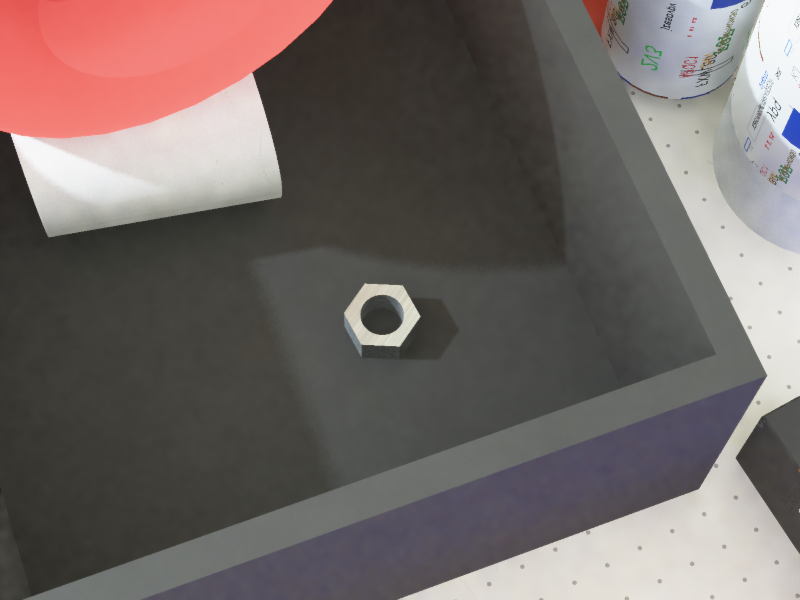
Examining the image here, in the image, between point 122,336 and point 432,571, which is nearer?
point 432,571

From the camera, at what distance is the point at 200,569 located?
0.49 metres

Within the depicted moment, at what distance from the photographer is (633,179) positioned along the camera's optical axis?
544 millimetres

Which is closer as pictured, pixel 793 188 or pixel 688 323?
pixel 688 323

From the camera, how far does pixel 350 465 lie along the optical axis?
0.62 meters

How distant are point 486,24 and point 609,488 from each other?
0.20 metres

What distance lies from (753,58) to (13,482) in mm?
319

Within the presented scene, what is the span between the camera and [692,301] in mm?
527

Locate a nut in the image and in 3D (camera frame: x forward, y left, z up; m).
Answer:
(382, 300), at (0.644, 0.007, 0.000)

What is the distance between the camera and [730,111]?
2.135 feet

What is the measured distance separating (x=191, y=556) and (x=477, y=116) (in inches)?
10.48

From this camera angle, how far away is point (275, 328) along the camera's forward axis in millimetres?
648

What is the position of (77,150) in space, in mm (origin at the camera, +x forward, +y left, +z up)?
(599, 117, 54)

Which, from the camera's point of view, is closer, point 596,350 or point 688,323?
point 688,323

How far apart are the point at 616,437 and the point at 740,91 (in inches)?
7.09

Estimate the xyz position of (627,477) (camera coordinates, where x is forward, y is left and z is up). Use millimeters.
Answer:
(569, -79, -61)

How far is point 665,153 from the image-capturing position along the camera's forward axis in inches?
27.01

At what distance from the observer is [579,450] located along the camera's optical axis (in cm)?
51.5
